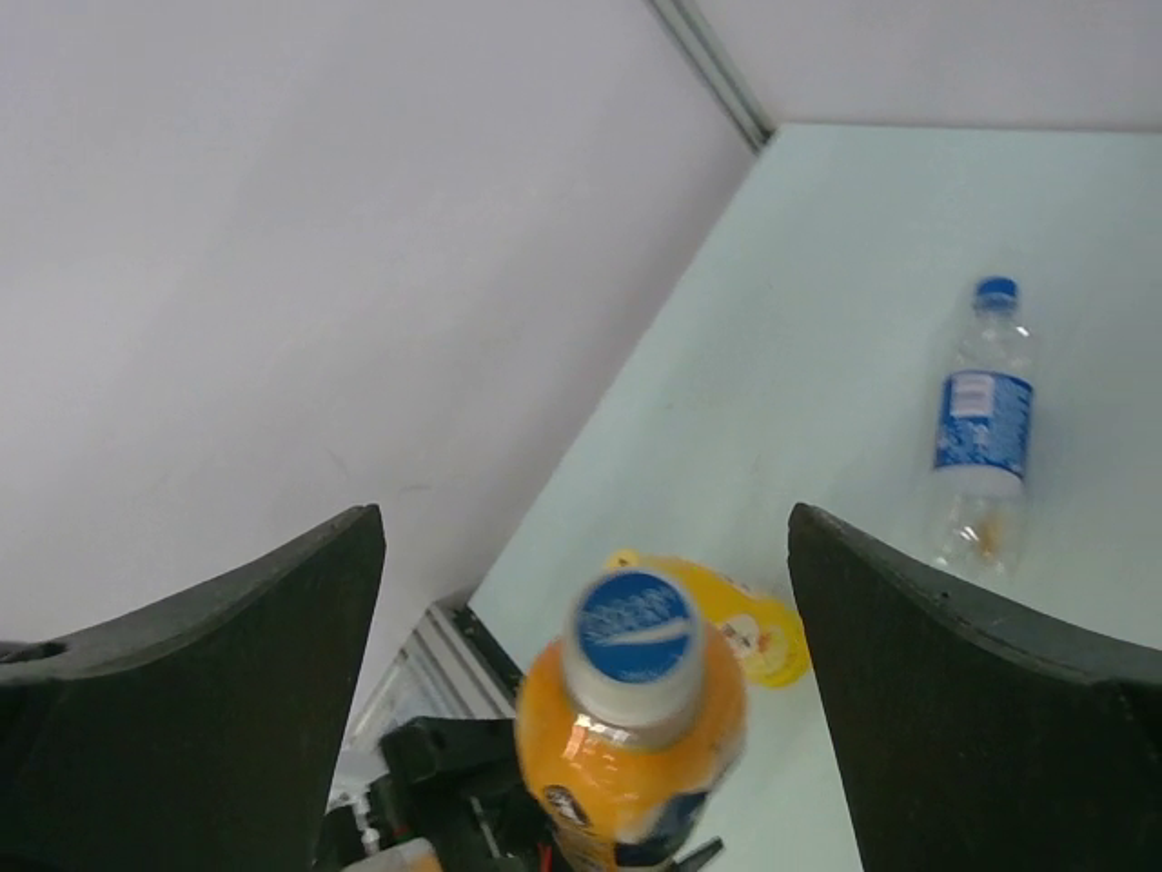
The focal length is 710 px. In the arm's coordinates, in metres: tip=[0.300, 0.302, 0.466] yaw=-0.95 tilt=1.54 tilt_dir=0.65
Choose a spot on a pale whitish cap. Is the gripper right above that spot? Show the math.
Pale whitish cap: at (636, 636)
Spot straight below the gripper: (1052, 809)
Offset right in the picture: about -0.009 m
Offset up in the picture: about -0.013 m, ignoring height (the point only appears above the landing spot because of the viewpoint)
Picture right, in the arm's axes = (cos(yaw), sin(yaw)) = (cos(-0.95), sin(-0.95)) = (0.582, -0.813)
Picture up, in the arm's axes = (-sin(yaw), cos(yaw)) = (0.813, 0.582)
Move = offset right * picture right + offset up * picture up = -0.009 * (0.582, -0.813) + (-0.013) * (0.813, 0.582) = (-0.016, 0.000) m
Target = tip + move = (0.300, 0.302) + (-0.016, 0.000) = (0.284, 0.302) m
Length of the move = sqrt((-0.016)^2 + 0.000^2) = 0.016 m
Lined up (within 0.02 m)? 0.016 < 0.02, so yes
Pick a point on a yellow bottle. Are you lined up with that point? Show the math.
Yellow bottle: at (630, 707)
Spot straight below the gripper: (1052, 809)
Offset right in the picture: about -0.014 m
Offset up in the picture: about -0.028 m, ignoring height (the point only appears above the landing spot because of the viewpoint)
Picture right, in the arm's axes = (cos(yaw), sin(yaw)) = (cos(-0.95), sin(-0.95)) = (0.582, -0.813)
Picture up, in the arm's axes = (-sin(yaw), cos(yaw)) = (0.813, 0.582)
Move = offset right * picture right + offset up * picture up = -0.014 * (0.582, -0.813) + (-0.028) * (0.813, 0.582) = (-0.031, -0.005) m
Target = tip + move = (0.300, 0.302) + (-0.031, -0.005) = (0.269, 0.297) m
Length of the move = sqrt((-0.031)^2 + (-0.005)^2) = 0.031 m
Lined up (within 0.02 m)? 0.031 >= 0.02, so no
